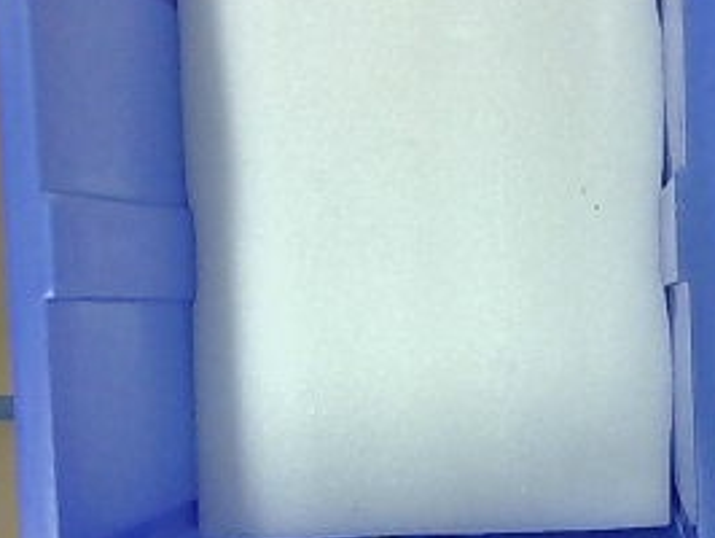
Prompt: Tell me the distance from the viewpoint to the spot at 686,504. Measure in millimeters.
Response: 371 mm

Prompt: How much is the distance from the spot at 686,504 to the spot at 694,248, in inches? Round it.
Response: 4 in

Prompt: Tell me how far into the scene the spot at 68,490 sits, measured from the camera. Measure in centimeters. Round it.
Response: 37 cm

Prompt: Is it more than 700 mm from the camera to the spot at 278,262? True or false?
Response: false

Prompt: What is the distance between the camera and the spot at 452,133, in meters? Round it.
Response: 0.45 m

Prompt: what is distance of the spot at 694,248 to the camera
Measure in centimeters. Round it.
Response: 33 cm

